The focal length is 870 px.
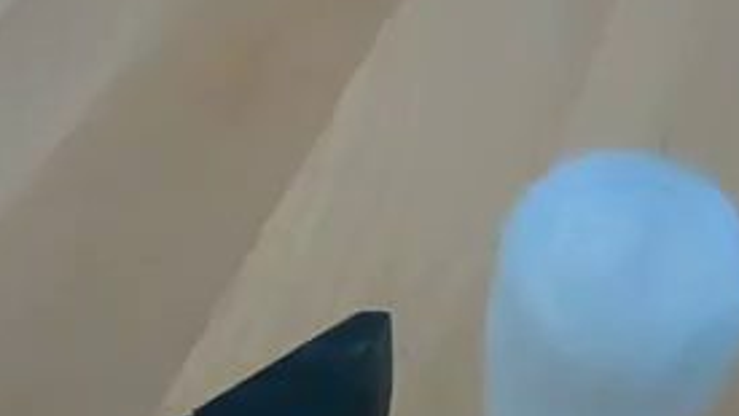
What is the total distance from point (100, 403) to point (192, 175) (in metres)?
0.048

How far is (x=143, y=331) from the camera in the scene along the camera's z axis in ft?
0.551

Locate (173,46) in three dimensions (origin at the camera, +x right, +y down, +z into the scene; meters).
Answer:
(-0.042, -0.036, 0.202)

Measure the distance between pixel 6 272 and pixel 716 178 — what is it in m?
0.140

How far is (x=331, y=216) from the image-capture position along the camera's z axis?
0.577 feet

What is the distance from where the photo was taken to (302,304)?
16.7 centimetres

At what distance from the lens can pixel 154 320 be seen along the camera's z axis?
16.9 cm

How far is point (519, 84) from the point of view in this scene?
0.616 feet

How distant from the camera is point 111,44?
0.671ft

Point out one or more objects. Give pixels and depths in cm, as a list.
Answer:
- bottle [619,323]: 10.1 cm

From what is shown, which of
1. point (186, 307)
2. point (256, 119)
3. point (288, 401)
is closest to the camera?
point (288, 401)

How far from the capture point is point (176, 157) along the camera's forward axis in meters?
0.187

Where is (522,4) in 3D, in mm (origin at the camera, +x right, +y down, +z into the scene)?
(36, -48, 199)

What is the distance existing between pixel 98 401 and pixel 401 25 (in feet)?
0.329

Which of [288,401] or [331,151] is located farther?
[331,151]

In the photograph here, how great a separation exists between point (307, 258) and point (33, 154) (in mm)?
63

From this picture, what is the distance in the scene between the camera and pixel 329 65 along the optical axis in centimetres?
19.5

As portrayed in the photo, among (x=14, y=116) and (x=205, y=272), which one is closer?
(x=205, y=272)
